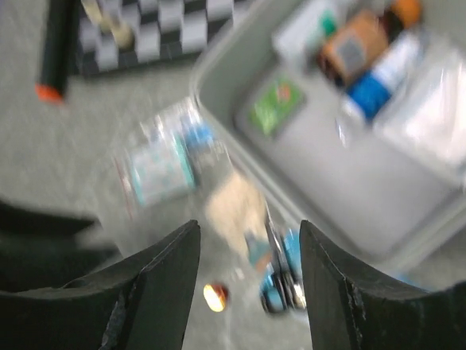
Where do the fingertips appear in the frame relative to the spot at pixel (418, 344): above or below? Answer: above
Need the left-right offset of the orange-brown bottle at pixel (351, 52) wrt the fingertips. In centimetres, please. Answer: right by 8.9 centimetres
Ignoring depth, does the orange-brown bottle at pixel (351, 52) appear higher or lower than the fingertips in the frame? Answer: higher
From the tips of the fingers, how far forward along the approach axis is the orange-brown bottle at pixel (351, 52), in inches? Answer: 8.1 inches
